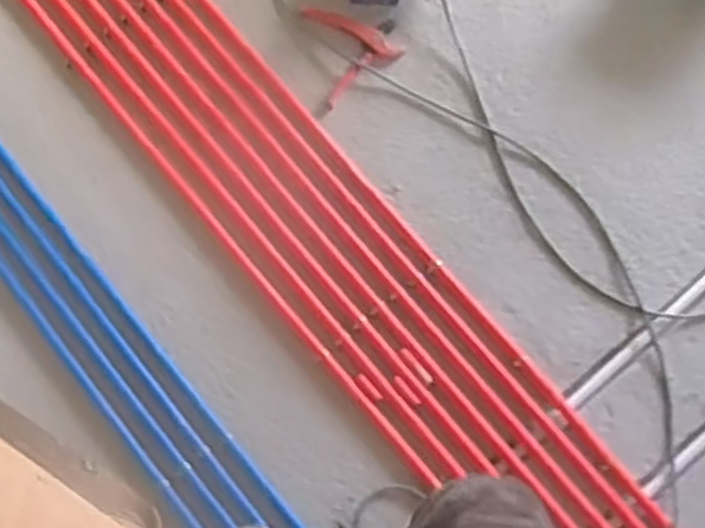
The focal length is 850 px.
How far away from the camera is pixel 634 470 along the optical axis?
151.7 centimetres

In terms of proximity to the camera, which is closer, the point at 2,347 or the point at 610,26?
the point at 2,347

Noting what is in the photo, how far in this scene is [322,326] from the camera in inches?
59.08

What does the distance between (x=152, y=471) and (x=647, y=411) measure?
851 millimetres

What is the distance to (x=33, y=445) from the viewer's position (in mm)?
586

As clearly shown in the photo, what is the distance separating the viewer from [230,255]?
1.515 meters

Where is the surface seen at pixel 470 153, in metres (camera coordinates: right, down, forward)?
(0.213, -0.204, 1.576)

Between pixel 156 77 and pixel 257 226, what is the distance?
0.351 metres

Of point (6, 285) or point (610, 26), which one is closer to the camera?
point (6, 285)

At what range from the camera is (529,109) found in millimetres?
1609

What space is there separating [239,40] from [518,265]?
0.673m

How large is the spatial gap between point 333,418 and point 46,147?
0.719 metres

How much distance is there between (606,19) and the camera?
1.641 m

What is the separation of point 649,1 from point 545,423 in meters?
0.814

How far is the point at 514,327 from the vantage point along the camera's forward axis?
153.3cm

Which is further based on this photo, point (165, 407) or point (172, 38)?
point (172, 38)

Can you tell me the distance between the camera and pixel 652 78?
1.649m

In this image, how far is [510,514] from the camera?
2.682 ft

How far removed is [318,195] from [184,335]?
347mm

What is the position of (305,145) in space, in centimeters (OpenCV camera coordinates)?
(-9.0, -22.1, 156.0)

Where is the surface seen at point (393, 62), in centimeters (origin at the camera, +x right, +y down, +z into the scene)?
(7.5, -38.1, 159.8)
